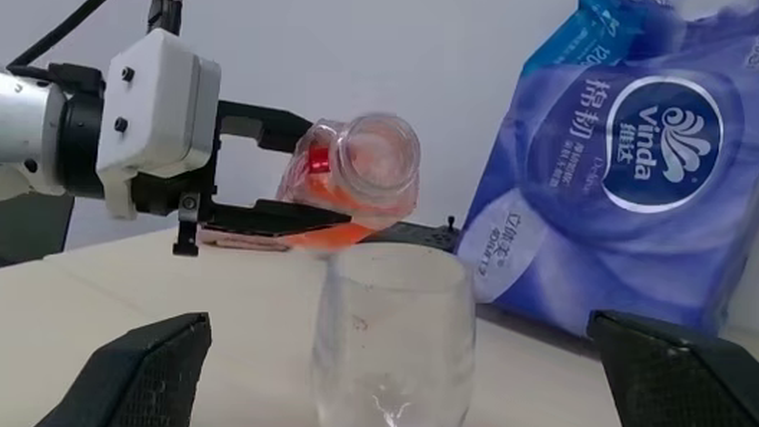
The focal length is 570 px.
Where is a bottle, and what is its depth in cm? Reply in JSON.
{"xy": [355, 168], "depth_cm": 28.0}
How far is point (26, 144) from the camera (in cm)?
25.5
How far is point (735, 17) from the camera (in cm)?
54.2
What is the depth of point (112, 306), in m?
0.60
